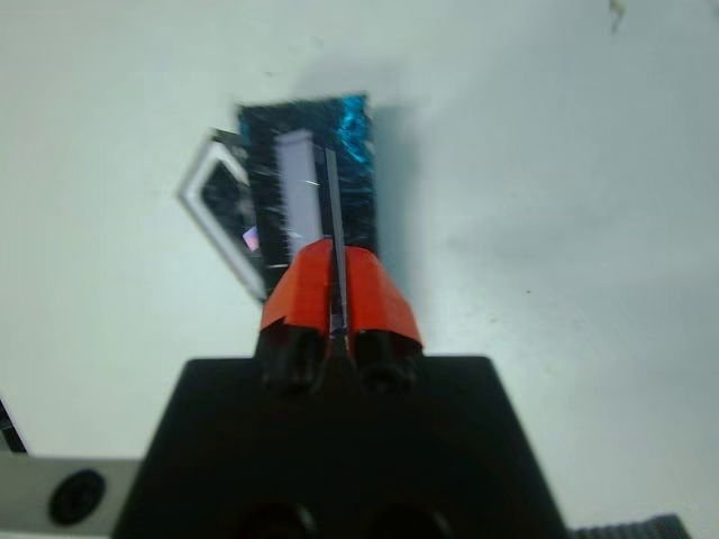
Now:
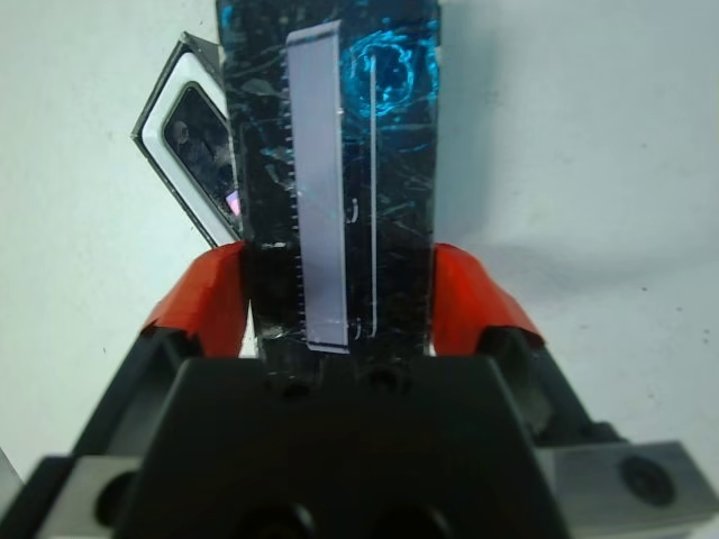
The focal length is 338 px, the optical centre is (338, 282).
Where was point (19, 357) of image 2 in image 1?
[68, 372]
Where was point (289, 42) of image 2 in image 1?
[281, 144]
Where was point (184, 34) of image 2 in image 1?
[215, 130]
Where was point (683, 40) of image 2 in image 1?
[531, 127]
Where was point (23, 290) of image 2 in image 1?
[77, 313]
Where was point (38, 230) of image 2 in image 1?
[95, 264]
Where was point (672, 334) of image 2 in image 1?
[549, 321]
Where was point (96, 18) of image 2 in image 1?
[149, 109]
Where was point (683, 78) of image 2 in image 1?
[532, 151]
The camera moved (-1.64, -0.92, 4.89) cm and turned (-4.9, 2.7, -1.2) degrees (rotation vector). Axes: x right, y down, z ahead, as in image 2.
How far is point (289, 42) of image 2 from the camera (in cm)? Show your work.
Match in image 1: (281, 144)
Lens distortion: small
With the camera's turn undone = (281, 144) rotated by (4.9, -2.7, 1.2) degrees = (265, 106)
Shift in y = 106 - 42 = 64 px
Pixels from centre = 106 - 282 = -176 px
Depth = (focal length · move down - pixels from centre · move ahead) / shift = (338 · (-0.92) - (-176) · 4.89) / 64 = (-310.96 - (-860.64)) / 64 = 549.68 / 64 = 8.6 cm
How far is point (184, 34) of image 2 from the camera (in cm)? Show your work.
Match in image 1: (215, 130)
Lens distortion: small
With the camera's turn undone = (215, 130) rotated by (4.9, -2.7, 1.2) degrees = (194, 87)
Shift in y = 87 - 34 = 53 px
Pixels from centre = 87 - 282 = -195 px
Depth = (focal length · move down - pixels from centre · move ahead) / shift = (338 · (-0.92) - (-195) · 4.89) / 53 = (-310.96 - (-953.55)) / 53 = 642.59 / 53 = 12.1 cm
